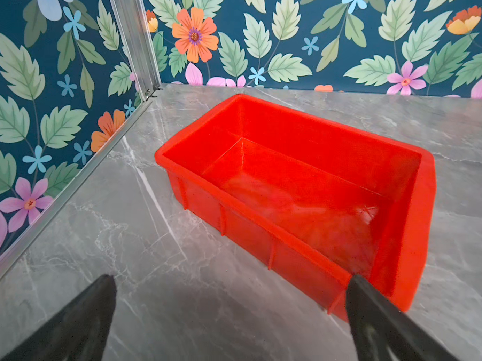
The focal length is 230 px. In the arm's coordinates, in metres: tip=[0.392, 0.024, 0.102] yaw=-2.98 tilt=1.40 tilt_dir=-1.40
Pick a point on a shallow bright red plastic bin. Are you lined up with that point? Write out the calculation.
Shallow bright red plastic bin: at (316, 192)
Going straight down, the gripper lands at: (243, 353)
Offset right in the image ≈ 0.076 m
Offset up in the image ≈ 0.121 m
Image right, in the arm's axes = (cos(yaw), sin(yaw)) = (cos(-2.98), sin(-2.98)) = (-0.987, -0.161)
Image up, in the arm's axes = (-sin(yaw), cos(yaw)) = (0.161, -0.987)
Move = offset right × image right + offset up × image up = 0.076 × (-0.987, -0.161) + 0.121 × (0.161, -0.987) = (-0.056, -0.132) m
Goal = tip + move = (0.392, 0.024) + (-0.056, -0.132) = (0.336, -0.108) m
Distance to move = √((-0.056)² + (-0.132)²) = 0.143 m
Lined up (within 0.02 m)? 0.143 ≥ 0.02, so no
